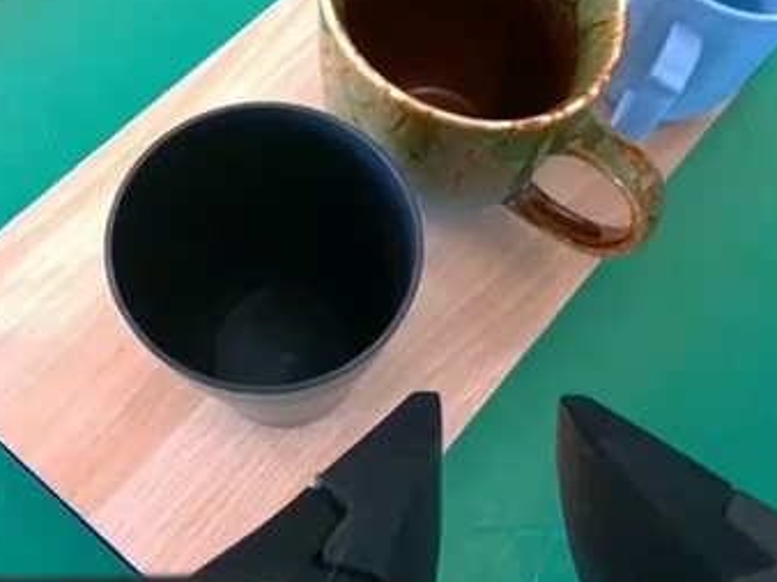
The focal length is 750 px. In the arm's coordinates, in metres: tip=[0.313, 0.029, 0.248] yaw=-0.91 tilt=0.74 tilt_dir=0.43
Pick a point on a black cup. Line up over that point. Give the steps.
Black cup: pixel (263, 251)
Going straight down, the gripper lands at: (347, 532)
Offset right in the image: about -0.044 m
Offset up in the image: about 0.094 m
Image right, in the arm's axes = (cos(yaw), sin(yaw)) = (cos(-0.91), sin(-0.91)) = (0.614, -0.790)
Image up, in the arm's axes = (-sin(yaw), cos(yaw)) = (0.790, 0.614)
Move = offset right * image right + offset up * image up = -0.044 * (0.614, -0.790) + 0.094 * (0.790, 0.614) = (0.047, 0.092) m
Target = tip + move = (0.313, 0.029) + (0.047, 0.092) = (0.360, 0.121) m
Distance to move = sqrt(0.047^2 + 0.092^2) = 0.103 m
Already lined up (within 0.02 m)? 0.103 >= 0.02, so no
